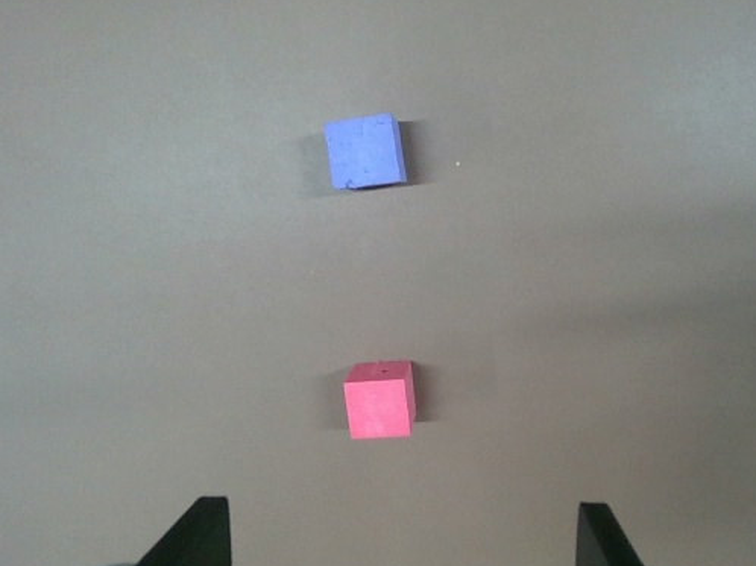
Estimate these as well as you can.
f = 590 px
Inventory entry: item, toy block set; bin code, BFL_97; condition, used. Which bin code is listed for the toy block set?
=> The bin code listed for the toy block set is BFL_97.
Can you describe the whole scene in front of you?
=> I'm looking down at a plain grey surface with two small cubes on it, one blue and one pink. The pink cube is closer to my gripper, whose two dark fingertips show at the bottom of the view.
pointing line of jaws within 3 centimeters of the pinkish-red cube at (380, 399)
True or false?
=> False.
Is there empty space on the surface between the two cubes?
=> Yes, the surface between the two cubes is clear.
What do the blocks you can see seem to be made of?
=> They look like painted wood, though I can't be certain from the photo.
